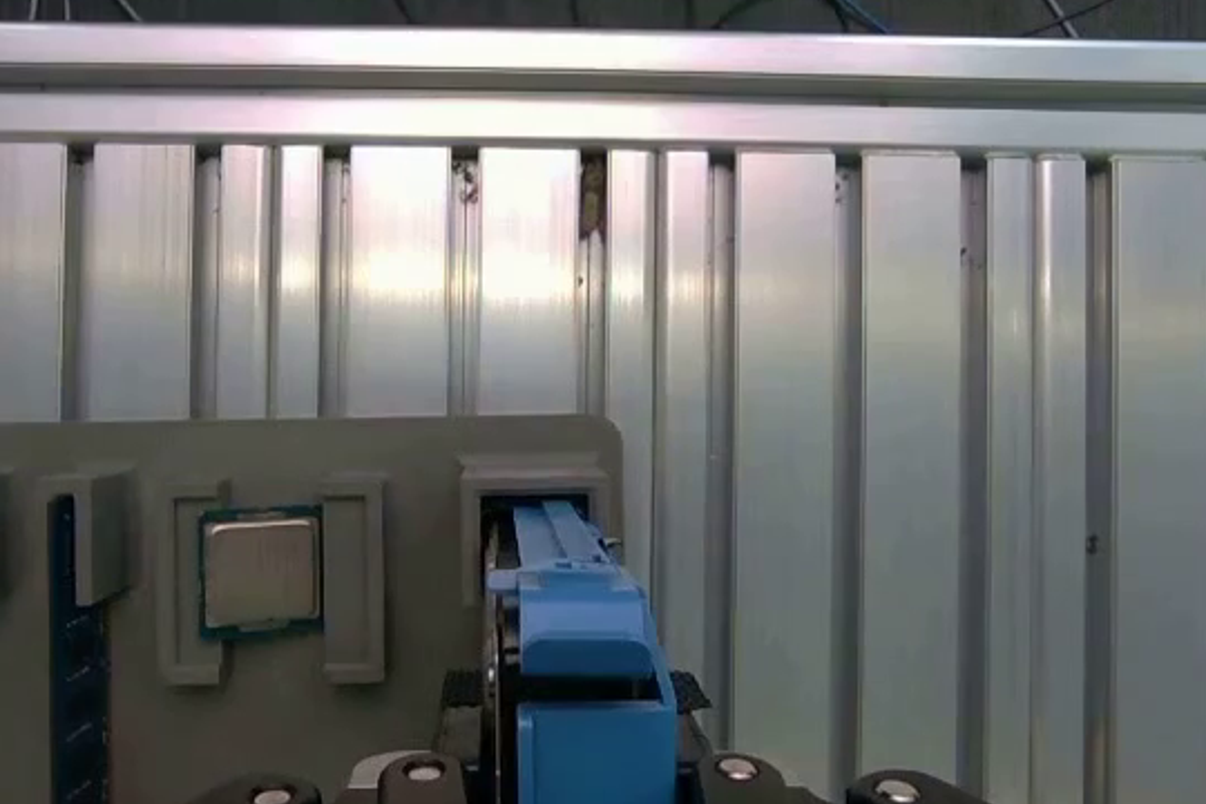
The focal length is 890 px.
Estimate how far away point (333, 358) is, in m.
0.276
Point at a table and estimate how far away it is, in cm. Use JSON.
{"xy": [916, 385], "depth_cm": 27.7}
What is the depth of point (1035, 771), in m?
0.274
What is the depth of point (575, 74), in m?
0.276
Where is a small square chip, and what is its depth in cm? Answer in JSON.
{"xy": [262, 568], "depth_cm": 25.4}
